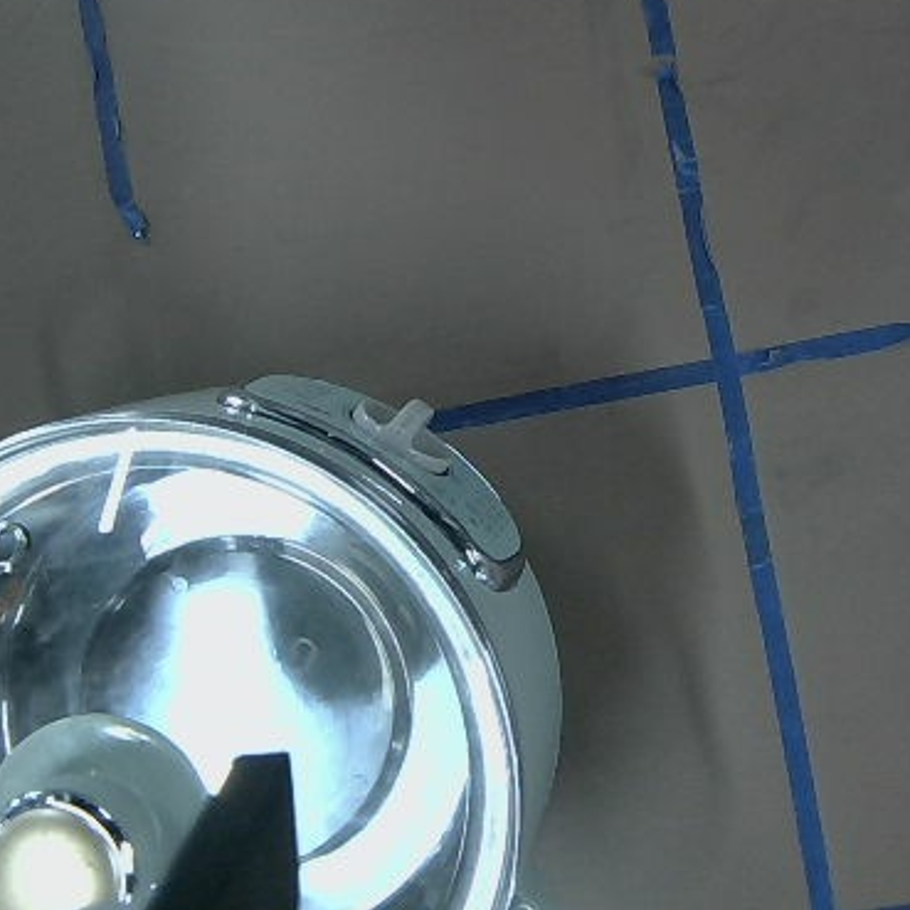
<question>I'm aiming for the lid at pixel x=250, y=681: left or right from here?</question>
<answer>left</answer>
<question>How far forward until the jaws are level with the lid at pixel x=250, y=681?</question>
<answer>0.286 m</answer>
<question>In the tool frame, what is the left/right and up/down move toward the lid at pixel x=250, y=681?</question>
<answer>left: 0.132 m / down: 0.098 m</answer>
